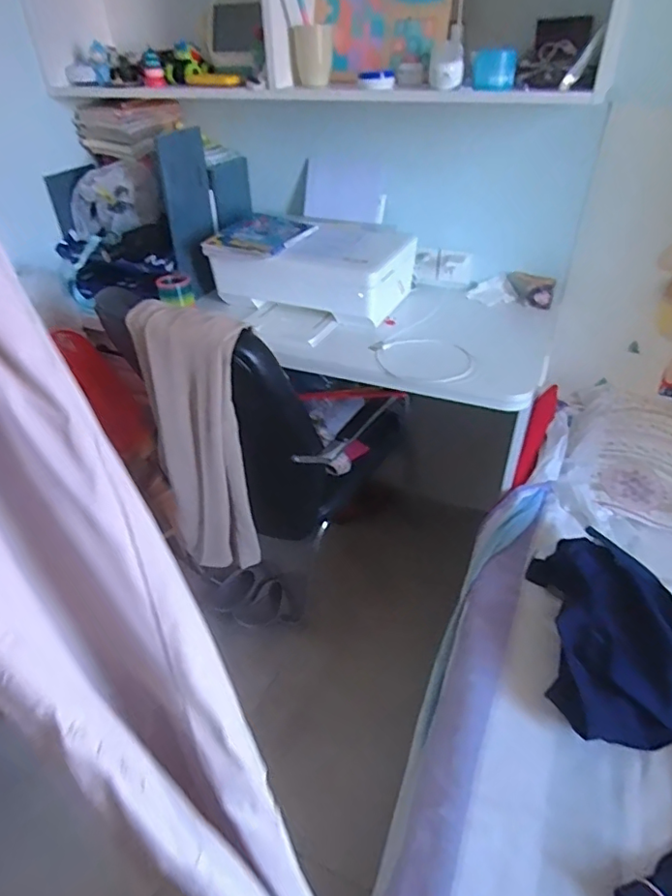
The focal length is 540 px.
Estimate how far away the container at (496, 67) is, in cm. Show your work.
Endpoints: (470, 67), (516, 67)
Actual span ≈ 8.4 cm
Span in pixels = 516 − 470 = 46 px
Depth = focal length × actual span ÷ span in pixels = 540 × 8.4 ÷ 46 = 98.6 cm
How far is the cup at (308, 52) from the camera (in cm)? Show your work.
Endpoints: (310, 24), (315, 88)
Actual span ≈ 13.3 cm
Span in pixels = √((315 − 310)² + (88 − 24)²) = 64 px
Depth = focal length × actual span ÷ span in pixels = 540 × 13.3 ÷ 64 = 112.2 cm
